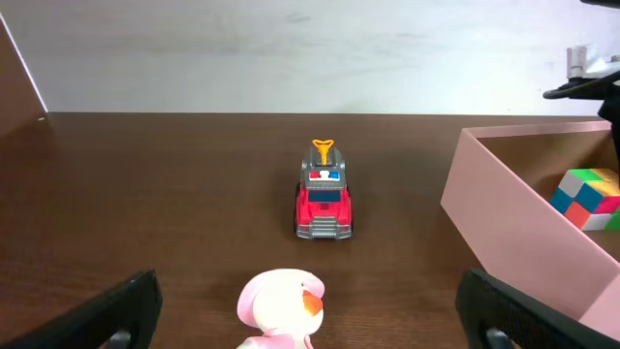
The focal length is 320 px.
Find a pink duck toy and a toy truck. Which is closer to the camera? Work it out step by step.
Pink duck toy: pixel (281, 303), depth ≈ 22.9 cm
Toy truck: pixel (324, 213), depth ≈ 32.4 cm
Compare the depths: 22.9 < 32.4
Answer: pink duck toy
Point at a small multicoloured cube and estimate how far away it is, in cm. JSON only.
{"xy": [586, 198], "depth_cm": 34.1}
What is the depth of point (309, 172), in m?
0.329
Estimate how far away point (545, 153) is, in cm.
35.1
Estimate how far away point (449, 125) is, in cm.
57.9
